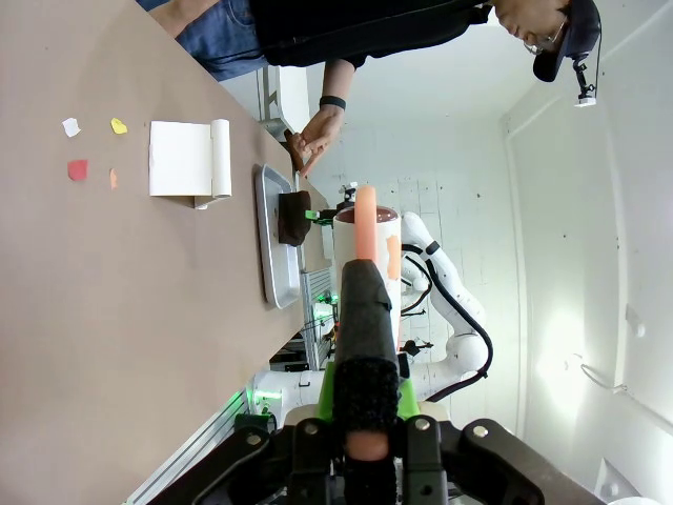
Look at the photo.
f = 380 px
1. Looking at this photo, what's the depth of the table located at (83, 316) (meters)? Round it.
0.31 m
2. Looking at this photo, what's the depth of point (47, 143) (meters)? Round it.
0.27 m
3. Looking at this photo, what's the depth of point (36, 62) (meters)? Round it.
0.23 m
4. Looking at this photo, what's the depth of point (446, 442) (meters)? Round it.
0.10 m
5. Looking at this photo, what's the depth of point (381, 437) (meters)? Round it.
0.10 m
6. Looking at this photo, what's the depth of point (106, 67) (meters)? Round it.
0.34 m
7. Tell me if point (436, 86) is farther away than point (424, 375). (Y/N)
Y
